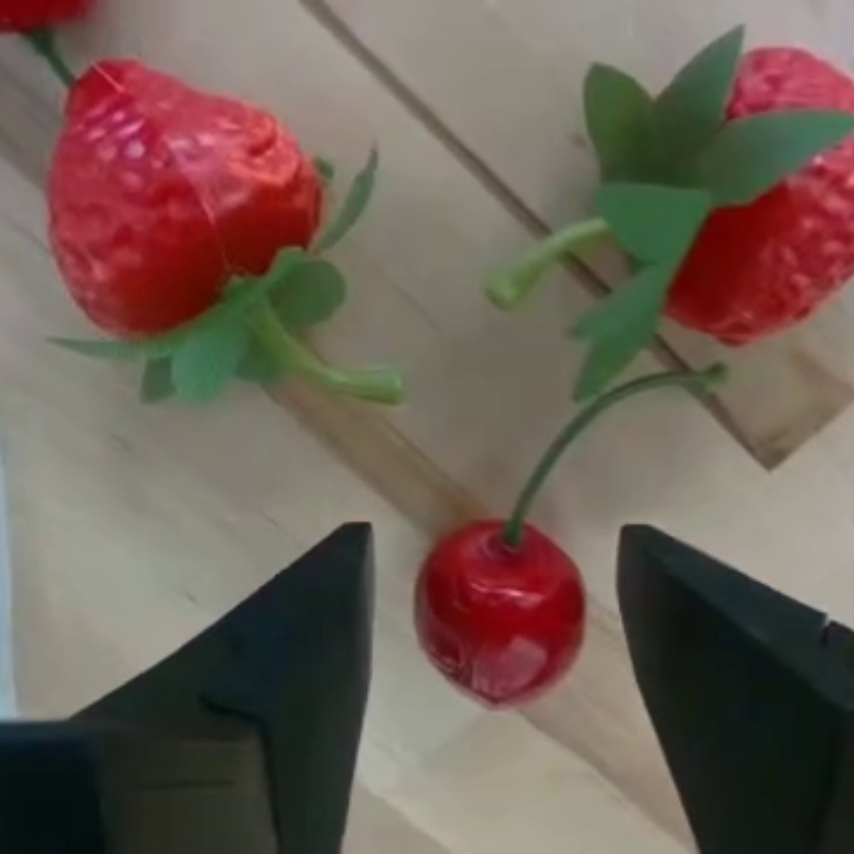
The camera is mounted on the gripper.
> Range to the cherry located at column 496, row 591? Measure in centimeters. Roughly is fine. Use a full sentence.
In camera coordinates, the cherry located at column 496, row 591 has a depth of 11 cm.
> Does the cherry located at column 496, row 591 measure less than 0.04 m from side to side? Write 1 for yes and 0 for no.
1
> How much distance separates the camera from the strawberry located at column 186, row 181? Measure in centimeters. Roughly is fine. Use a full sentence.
The distance between the lens and the strawberry located at column 186, row 181 is 8 cm.
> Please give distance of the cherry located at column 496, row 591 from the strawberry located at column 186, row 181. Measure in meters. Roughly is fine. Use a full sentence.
The strawberry located at column 186, row 181 lies at a distance from the cherry located at column 496, row 591 of about 0.06 m.
